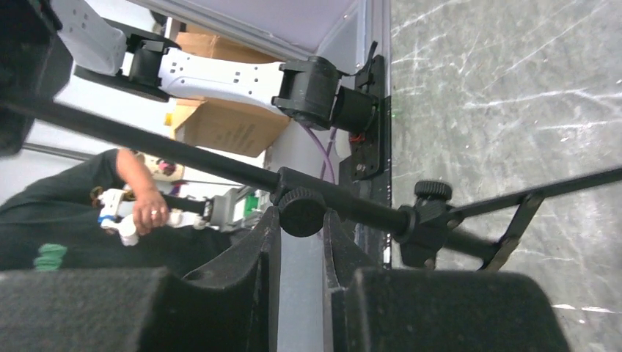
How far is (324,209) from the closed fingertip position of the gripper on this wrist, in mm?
10

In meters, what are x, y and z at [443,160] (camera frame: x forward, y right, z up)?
(0.356, 0.142, 0.016)

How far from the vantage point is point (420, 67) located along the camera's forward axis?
42.4cm

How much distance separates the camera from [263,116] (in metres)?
0.79

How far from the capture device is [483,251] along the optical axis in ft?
0.65

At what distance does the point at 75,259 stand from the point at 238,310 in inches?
40.58

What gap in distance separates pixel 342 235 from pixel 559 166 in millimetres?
234

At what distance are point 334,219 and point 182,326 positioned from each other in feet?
0.28

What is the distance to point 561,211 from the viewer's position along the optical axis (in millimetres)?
241

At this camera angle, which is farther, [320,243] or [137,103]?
[137,103]

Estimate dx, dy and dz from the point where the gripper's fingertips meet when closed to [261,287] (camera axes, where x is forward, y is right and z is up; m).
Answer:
(-0.058, -0.010, -0.014)

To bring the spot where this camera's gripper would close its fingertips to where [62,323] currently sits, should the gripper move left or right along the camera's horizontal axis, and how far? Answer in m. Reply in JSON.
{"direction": "left", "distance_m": 0.019}

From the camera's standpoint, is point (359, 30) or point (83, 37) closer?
point (83, 37)

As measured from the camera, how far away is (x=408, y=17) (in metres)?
0.47

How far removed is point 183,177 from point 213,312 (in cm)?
243.9

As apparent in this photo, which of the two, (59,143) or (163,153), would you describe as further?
(59,143)

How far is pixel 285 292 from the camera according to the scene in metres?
0.64

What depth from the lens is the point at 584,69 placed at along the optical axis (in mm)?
249

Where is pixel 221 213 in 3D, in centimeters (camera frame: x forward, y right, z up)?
(109.8, -32.8, -13.3)

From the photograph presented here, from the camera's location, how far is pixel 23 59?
0.15 metres

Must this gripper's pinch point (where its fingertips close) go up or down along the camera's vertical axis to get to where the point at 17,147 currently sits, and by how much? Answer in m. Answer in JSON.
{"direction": "up", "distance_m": 0.030}

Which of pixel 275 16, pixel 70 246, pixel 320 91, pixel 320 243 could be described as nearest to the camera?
pixel 320 91

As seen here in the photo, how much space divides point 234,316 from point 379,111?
43.9 cm

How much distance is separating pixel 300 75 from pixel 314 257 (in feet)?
1.04

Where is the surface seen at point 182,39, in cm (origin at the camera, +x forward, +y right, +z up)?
(75.5, -32.1, 32.1)

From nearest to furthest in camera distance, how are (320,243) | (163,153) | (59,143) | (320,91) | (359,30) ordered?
(163,153)
(320,91)
(320,243)
(359,30)
(59,143)

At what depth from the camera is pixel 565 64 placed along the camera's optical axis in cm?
26.1
